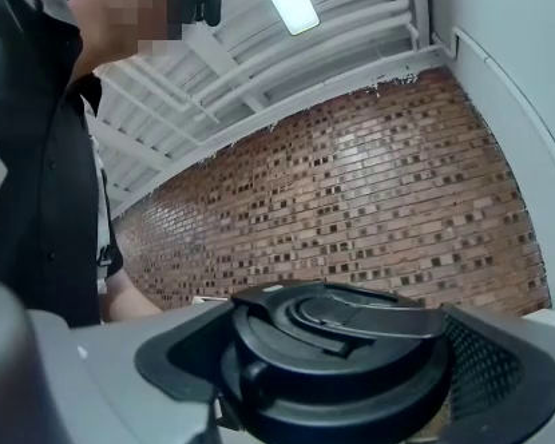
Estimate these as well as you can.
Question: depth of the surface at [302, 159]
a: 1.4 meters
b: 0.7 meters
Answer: a

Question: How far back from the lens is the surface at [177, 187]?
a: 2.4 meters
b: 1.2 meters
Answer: a

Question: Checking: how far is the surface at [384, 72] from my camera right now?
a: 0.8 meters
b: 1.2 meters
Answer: b

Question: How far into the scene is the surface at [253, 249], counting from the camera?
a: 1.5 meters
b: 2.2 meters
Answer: a

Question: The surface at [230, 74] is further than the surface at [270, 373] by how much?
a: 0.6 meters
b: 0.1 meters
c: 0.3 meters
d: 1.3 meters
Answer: d

